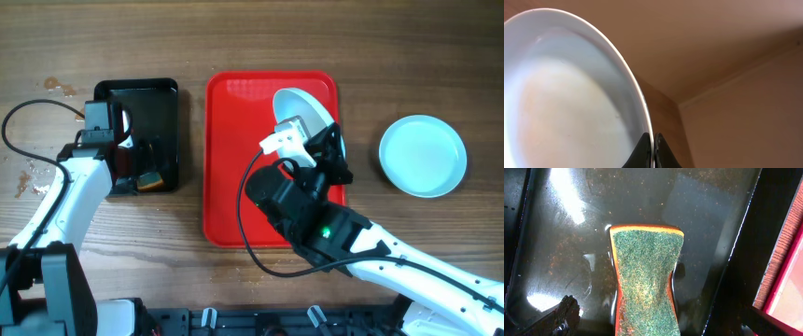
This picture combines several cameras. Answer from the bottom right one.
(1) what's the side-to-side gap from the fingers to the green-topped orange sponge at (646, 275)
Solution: Left: 5 mm
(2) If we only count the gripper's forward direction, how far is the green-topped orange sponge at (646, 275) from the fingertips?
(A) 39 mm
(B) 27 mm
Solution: B
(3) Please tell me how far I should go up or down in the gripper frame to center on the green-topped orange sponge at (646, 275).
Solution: Up: 4 mm
